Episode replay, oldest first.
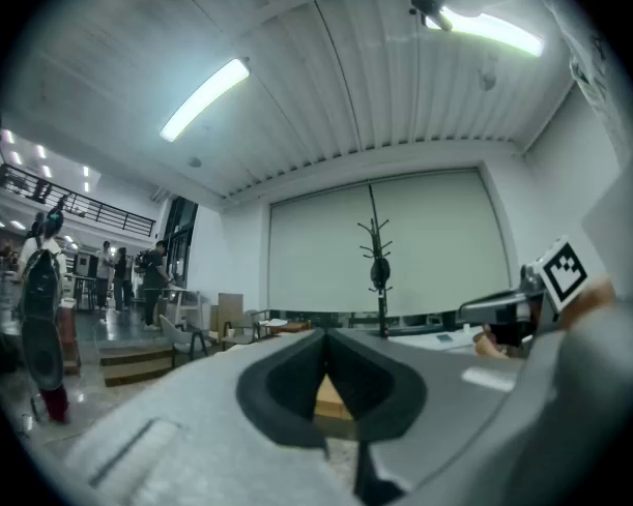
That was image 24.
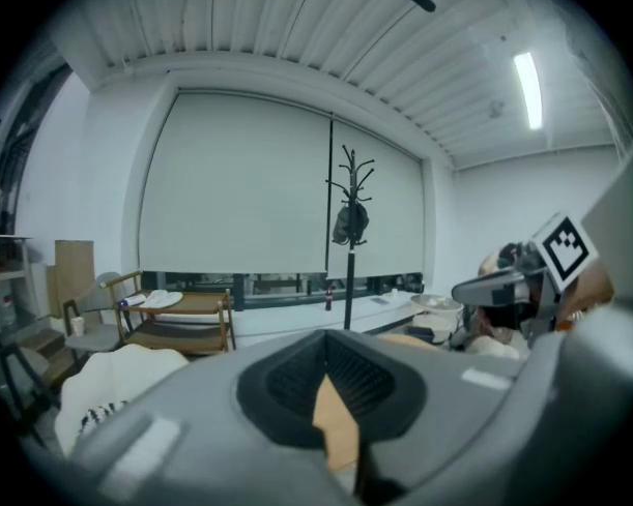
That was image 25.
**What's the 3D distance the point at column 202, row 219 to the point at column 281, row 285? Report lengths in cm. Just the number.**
131

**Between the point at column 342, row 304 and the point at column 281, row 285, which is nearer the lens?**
point at column 342, row 304

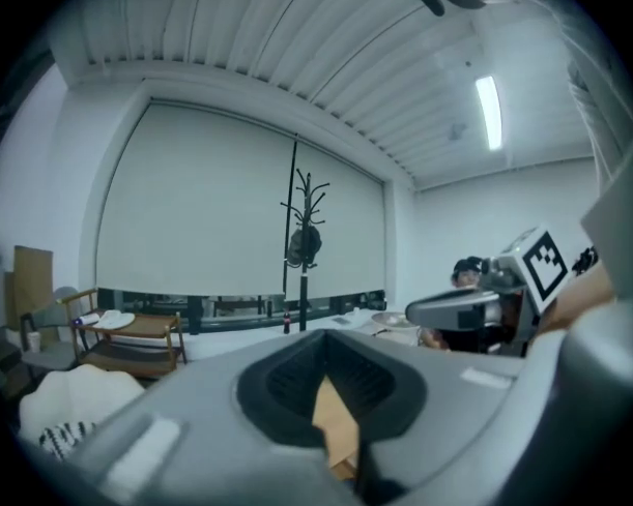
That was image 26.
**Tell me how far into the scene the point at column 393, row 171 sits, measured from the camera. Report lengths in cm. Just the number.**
228

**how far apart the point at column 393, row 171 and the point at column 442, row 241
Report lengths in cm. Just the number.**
160

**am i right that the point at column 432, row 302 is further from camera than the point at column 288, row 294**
nope

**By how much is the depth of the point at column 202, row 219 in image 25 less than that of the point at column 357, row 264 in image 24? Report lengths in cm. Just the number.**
87

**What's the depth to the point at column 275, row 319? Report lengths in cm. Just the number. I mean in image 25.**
124

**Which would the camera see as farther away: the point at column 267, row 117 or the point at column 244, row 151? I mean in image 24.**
point at column 244, row 151

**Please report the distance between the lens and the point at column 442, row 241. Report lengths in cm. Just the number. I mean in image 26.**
245

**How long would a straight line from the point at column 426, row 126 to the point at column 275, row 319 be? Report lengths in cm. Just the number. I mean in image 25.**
311

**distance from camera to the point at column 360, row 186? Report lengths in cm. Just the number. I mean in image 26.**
216

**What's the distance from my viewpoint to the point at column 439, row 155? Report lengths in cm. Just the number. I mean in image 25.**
186

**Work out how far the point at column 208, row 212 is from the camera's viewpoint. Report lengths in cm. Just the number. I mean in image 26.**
113

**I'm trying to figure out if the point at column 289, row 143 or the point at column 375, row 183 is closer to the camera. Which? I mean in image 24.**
point at column 289, row 143

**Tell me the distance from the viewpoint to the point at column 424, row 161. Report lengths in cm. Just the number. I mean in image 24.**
160

